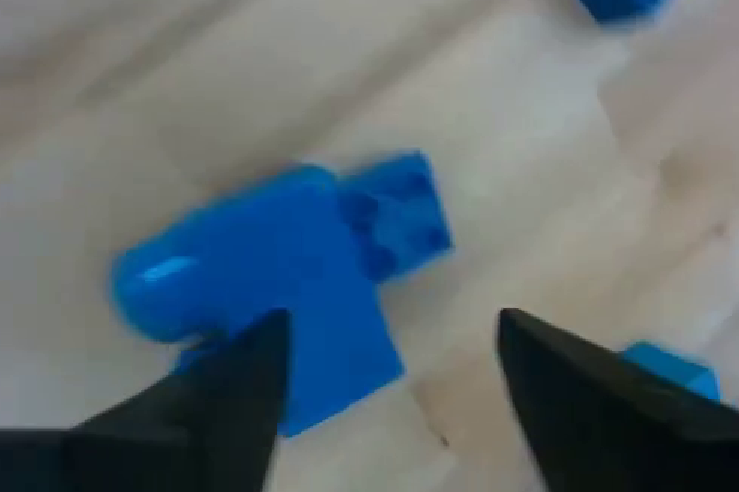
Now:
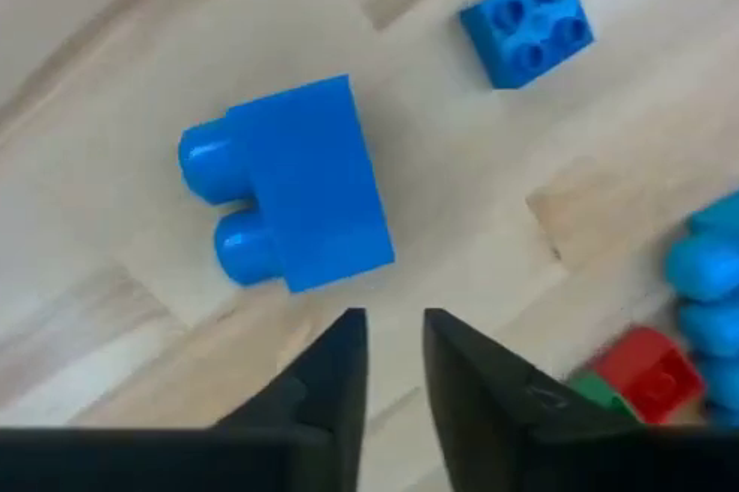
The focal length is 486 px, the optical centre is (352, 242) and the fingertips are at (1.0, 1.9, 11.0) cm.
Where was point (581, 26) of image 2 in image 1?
[438, 235]
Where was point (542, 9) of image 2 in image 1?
[397, 210]
